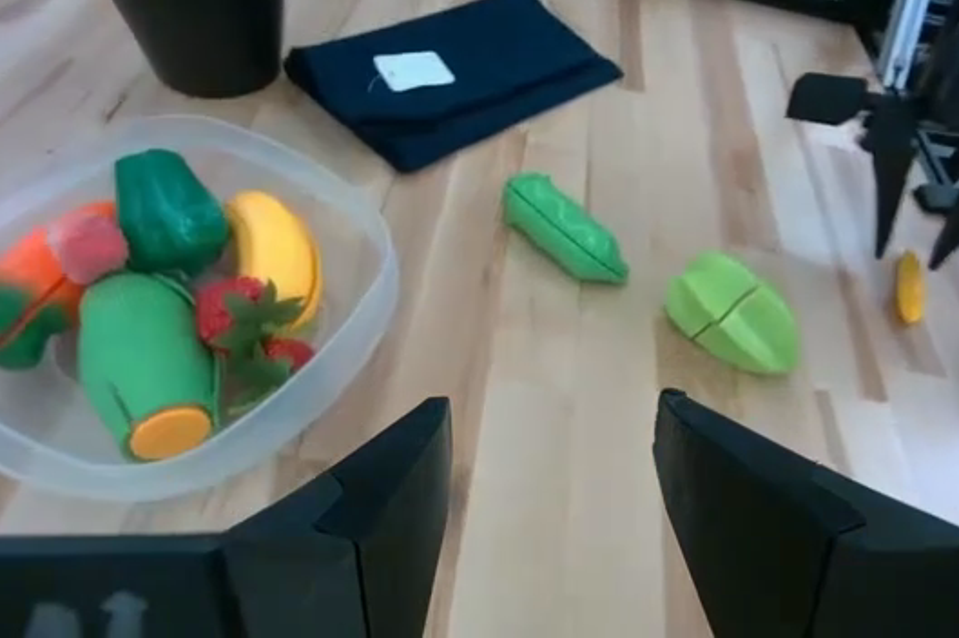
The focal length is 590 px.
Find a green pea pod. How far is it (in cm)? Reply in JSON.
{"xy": [548, 214], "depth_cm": 33.2}
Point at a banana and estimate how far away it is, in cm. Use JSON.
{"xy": [278, 254], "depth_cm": 26.9}
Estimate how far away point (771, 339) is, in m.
0.299
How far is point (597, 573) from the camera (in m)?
0.245
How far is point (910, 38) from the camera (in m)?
0.546
